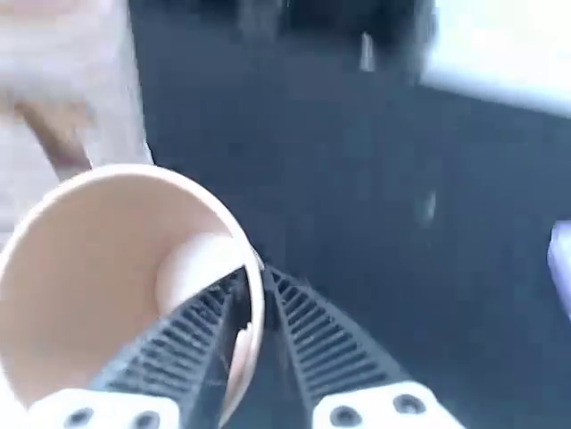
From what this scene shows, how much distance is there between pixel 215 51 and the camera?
0.409m

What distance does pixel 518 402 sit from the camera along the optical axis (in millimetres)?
297

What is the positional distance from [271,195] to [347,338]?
25.4cm

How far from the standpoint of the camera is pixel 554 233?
1.223 ft

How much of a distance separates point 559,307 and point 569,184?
0.139 meters

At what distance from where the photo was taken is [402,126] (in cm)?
40.4

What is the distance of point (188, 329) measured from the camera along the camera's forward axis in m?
0.092

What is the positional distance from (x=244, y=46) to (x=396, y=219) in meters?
0.233

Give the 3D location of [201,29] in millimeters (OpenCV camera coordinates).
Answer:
(-82, -185, 420)

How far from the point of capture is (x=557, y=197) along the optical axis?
0.396 m

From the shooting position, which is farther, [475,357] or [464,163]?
[464,163]

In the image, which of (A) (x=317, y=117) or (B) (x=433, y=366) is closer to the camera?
(B) (x=433, y=366)

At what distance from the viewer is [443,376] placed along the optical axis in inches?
11.64

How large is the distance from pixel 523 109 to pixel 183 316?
47.5 cm

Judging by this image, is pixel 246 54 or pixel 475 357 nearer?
pixel 475 357

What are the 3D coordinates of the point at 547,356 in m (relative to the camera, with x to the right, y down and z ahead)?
(0.209, 0.115, 0.317)

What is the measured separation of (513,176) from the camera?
0.401 metres

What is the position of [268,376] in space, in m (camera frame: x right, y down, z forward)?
(-0.008, 0.113, 0.274)

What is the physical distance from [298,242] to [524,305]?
19.4 cm

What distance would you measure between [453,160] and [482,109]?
0.087 m

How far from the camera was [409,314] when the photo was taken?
31.2 cm
